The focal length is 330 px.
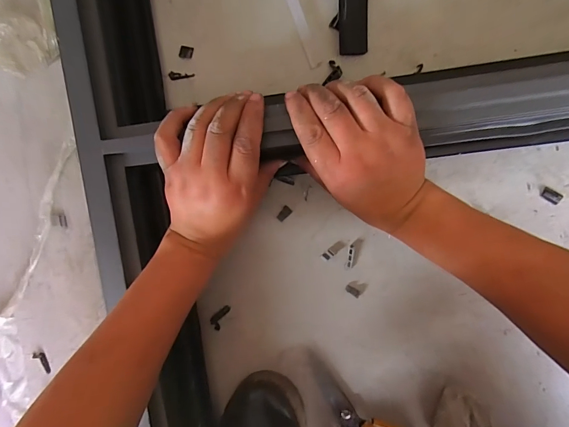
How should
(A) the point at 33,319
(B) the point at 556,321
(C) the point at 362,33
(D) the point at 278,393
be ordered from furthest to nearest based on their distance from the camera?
(A) the point at 33,319
(D) the point at 278,393
(C) the point at 362,33
(B) the point at 556,321

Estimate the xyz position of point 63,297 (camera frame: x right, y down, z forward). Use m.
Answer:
(-0.272, 0.104, 0.411)

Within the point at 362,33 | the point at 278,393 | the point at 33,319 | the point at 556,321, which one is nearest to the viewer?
the point at 556,321

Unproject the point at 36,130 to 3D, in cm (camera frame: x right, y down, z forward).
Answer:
(-29.0, -9.7, 39.0)

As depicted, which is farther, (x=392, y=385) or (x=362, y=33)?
(x=392, y=385)

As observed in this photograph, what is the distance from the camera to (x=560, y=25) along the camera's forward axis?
1.052 feet

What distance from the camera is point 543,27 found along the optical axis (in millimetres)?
322

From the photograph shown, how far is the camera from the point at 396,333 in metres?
0.38

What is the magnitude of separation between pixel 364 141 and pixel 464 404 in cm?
32.3

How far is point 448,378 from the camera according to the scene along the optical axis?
1.234 feet

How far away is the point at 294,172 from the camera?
1.182 ft

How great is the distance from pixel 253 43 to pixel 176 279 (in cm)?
25.6

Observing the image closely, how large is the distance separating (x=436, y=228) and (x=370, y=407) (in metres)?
0.25

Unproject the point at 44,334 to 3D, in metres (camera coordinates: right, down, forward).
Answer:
(-0.301, 0.151, 0.418)

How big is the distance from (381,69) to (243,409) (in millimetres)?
388

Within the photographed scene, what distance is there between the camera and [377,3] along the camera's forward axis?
1.099 feet

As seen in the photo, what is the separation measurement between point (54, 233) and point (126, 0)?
273mm

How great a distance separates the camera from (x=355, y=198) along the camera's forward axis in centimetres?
27.3

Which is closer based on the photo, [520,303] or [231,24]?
[520,303]

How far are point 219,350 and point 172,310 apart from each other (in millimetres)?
148

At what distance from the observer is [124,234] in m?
0.31

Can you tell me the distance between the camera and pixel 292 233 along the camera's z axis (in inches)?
14.59

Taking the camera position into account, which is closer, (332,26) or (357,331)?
(332,26)
